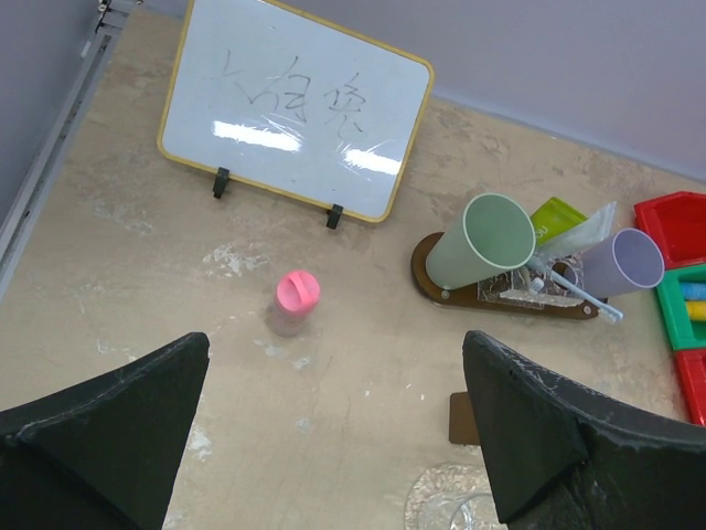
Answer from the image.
Comparing the toothbrush at x=576, y=294 with the surface at x=509, y=159, the nearer to the camera is the toothbrush at x=576, y=294.
The surface at x=509, y=159 lies at a distance from the pink-capped bottle at x=296, y=301 of about forty-eight centimetres.
The estimated depth of the pink-capped bottle at x=296, y=301 from the camera is forty centimetres.
